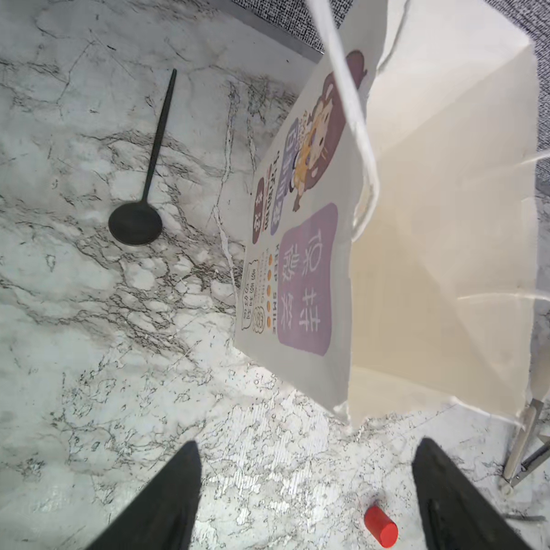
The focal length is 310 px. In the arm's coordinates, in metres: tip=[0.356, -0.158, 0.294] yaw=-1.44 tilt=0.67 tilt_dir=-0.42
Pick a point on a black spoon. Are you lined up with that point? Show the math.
Black spoon: at (136, 222)
Spot straight below the gripper: (206, 352)
Offset right in the image ~ -0.076 m
Offset up in the image ~ 0.132 m
Image right, in the arm's axes = (cos(yaw), sin(yaw)) = (cos(-1.44), sin(-1.44)) = (0.130, -0.991)
Image up, in the arm's axes = (-sin(yaw), cos(yaw)) = (0.991, 0.130)
Move = offset right * image right + offset up * image up = -0.076 * (0.130, -0.991) + 0.132 * (0.991, 0.130) = (0.121, 0.092) m
Target = tip + move = (0.356, -0.158) + (0.121, 0.092) = (0.477, -0.066) m
Length of the move = sqrt(0.121**2 + 0.092**2) = 0.152 m
Lined up (within 0.02 m)? 0.152 >= 0.02, so no
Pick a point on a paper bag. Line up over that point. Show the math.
Paper bag: at (442, 121)
Spot straight below the gripper: (206, 352)
Offset right in the image ~ 0.149 m
Offset up in the image ~ 0.179 m
Image right, in the arm's axes = (cos(yaw), sin(yaw)) = (cos(-1.44), sin(-1.44)) = (0.130, -0.991)
Image up, in the arm's axes = (-sin(yaw), cos(yaw)) = (0.991, 0.130)
Move = offset right * image right + offset up * image up = 0.149 * (0.130, -0.991) + 0.179 * (0.991, 0.130) = (0.197, -0.124) m
Target = tip + move = (0.356, -0.158) + (0.197, -0.124) = (0.553, -0.282) m
Length of the move = sqrt(0.197**2 + (-0.124)**2) = 0.233 m
Lined up before moving (within 0.02 m)? 0.233 >= 0.02, so no
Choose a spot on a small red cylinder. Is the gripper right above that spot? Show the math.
Small red cylinder: at (381, 525)
Spot straight below the gripper: (206, 352)
Offset right in the image ~ 0.212 m
Offset up in the image ~ -0.208 m
Image right, in the arm's axes = (cos(yaw), sin(yaw)) = (cos(-1.44), sin(-1.44)) = (0.130, -0.991)
Image up, in the arm's axes = (-sin(yaw), cos(yaw)) = (0.991, 0.130)
Move = offset right * image right + offset up * image up = 0.212 * (0.130, -0.991) + (-0.208) * (0.991, 0.130) = (-0.179, -0.237) m
Target = tip + move = (0.356, -0.158) + (-0.179, -0.237) = (0.177, -0.395) m
Length of the move = sqrt((-0.179)**2 + (-0.237)**2) = 0.297 m
Lined up (within 0.02 m)? 0.297 >= 0.02, so no
